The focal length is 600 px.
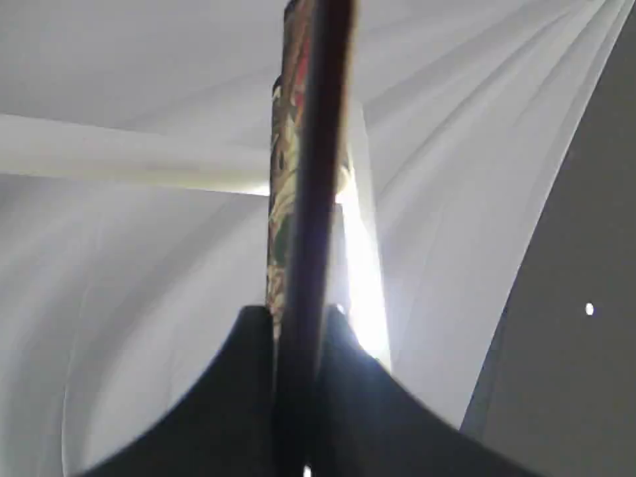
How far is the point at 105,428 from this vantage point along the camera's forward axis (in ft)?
4.617

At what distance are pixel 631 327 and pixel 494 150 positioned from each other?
2.377 meters

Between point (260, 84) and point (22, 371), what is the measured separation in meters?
0.850

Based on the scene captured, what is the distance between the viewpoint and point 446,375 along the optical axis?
1530 mm

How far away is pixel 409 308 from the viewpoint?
1.434 m

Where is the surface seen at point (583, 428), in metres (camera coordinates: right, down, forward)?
(1.452, 1.038, 3.483)

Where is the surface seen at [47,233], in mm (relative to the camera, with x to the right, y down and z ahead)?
(-574, -10, 1237)

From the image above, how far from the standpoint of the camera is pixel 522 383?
3419mm

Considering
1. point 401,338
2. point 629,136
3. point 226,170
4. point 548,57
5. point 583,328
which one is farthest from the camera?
point 583,328

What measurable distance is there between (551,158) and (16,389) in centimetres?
132.0

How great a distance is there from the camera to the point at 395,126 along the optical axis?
1293 millimetres

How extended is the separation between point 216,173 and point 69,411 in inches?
50.24

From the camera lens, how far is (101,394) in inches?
54.20

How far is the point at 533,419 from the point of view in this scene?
11.463 ft

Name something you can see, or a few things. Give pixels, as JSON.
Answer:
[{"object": "folding fan", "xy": [307, 199]}]

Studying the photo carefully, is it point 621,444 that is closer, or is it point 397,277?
point 397,277

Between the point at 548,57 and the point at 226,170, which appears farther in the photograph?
the point at 548,57

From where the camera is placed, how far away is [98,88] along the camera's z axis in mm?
1101
